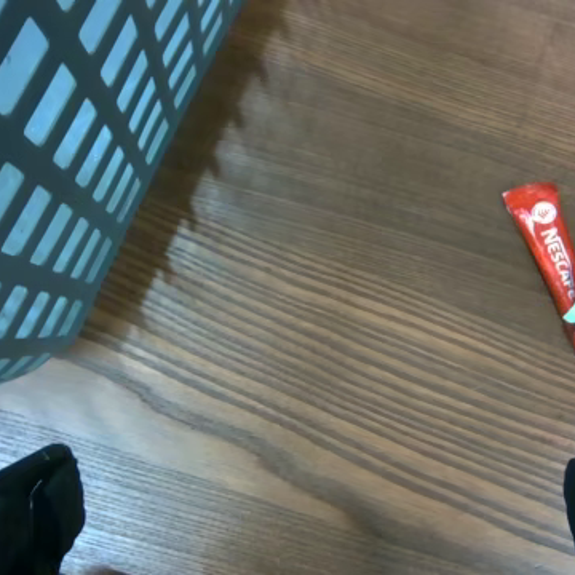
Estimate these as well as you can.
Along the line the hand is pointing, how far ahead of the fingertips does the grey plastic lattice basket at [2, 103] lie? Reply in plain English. Counting only the direction the gripper points, the grey plastic lattice basket at [2, 103] is ahead of the jaw tips by 9.1 cm.
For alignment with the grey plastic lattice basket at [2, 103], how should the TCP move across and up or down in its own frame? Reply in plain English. To line the gripper up with the grey plastic lattice basket at [2, 103] in its own frame, it should move 9.8 cm to the left and 5.5 cm up.
